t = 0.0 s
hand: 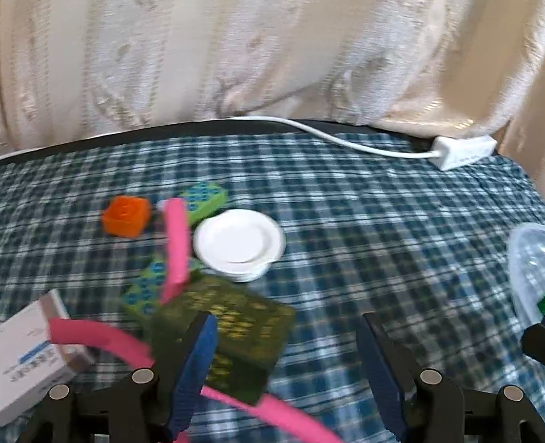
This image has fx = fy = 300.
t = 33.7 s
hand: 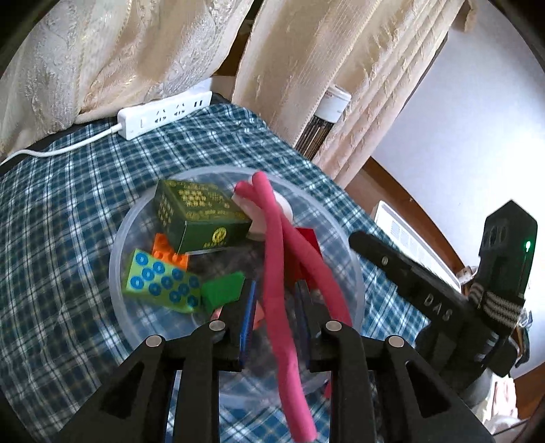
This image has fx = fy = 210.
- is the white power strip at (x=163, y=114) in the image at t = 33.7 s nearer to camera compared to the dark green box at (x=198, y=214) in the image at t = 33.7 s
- no
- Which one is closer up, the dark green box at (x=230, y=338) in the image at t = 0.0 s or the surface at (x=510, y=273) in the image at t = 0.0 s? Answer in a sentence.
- Checking the dark green box at (x=230, y=338) in the image at t = 0.0 s against the surface at (x=510, y=273) in the image at t = 0.0 s, the one with less depth is the dark green box at (x=230, y=338) in the image at t = 0.0 s.
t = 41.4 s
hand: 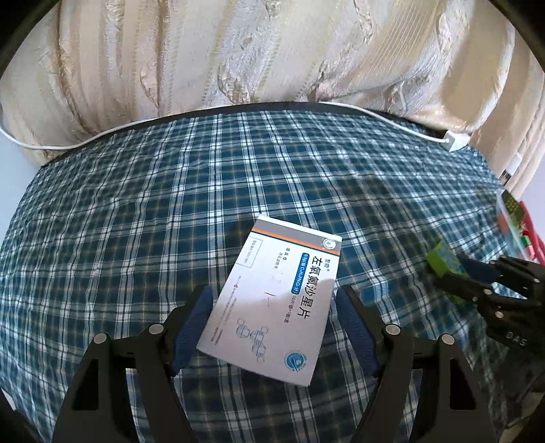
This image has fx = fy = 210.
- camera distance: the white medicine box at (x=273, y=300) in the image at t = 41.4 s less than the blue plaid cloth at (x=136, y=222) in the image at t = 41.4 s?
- yes
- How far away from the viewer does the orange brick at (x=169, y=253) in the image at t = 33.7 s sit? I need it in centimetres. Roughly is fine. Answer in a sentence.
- From where the picture was taken, the orange brick at (x=169, y=253) in the image at t = 33.7 s is about 15cm away.
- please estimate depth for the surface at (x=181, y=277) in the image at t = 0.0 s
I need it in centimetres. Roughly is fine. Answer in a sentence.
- Relative to the camera, the surface at (x=181, y=277) in the image at t = 0.0 s sits at a depth of 19cm.
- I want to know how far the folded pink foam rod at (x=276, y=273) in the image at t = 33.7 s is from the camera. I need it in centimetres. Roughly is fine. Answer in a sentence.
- Seen from the camera, the folded pink foam rod at (x=276, y=273) in the image at t = 33.7 s lies at a depth of 13cm.
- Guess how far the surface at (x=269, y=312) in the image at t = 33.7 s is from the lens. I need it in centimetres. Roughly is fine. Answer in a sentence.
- The surface at (x=269, y=312) in the image at t = 33.7 s appears at a camera distance of 11cm.
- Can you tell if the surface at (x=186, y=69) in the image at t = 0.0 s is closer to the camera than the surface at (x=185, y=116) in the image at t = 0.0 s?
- yes
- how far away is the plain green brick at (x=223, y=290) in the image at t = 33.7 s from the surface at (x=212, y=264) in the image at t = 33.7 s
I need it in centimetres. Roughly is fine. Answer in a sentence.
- The 3D distance between the surface at (x=212, y=264) in the image at t = 33.7 s and the plain green brick at (x=223, y=290) in the image at t = 33.7 s comes to 5cm.
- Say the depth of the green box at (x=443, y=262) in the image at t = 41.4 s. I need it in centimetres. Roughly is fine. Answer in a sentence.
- The estimated depth of the green box at (x=443, y=262) in the image at t = 41.4 s from the camera is 14cm.
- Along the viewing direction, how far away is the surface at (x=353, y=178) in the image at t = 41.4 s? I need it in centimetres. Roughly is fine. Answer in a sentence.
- From the lens, the surface at (x=353, y=178) in the image at t = 41.4 s is about 22cm away.
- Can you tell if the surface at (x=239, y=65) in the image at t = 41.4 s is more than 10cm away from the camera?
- yes
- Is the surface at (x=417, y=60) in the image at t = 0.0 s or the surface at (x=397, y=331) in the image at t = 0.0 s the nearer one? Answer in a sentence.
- Measured from the camera, the closer of the surface at (x=417, y=60) in the image at t = 0.0 s and the surface at (x=397, y=331) in the image at t = 0.0 s is the surface at (x=397, y=331) in the image at t = 0.0 s.
